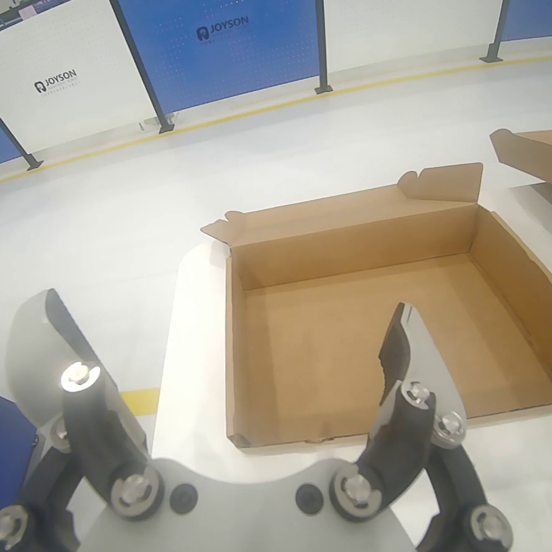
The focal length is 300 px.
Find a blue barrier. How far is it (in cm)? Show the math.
Pixel: (215, 32)
Opposite edges: (137, 46), (314, 2)
Apparent size = sqrt((314 - 137)^2 + (46 - 2)^2) = 182 px
Actual size: about 143.9 cm
Depth = focal length * actual size / apparent size = 300 * 143.9 / 182 = 237.2 cm
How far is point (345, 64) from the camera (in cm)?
253.9
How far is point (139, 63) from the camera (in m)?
2.404
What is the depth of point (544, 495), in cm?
21.8
